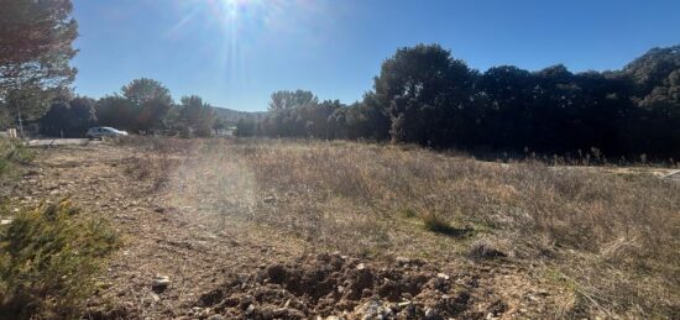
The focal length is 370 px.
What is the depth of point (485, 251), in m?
2.990
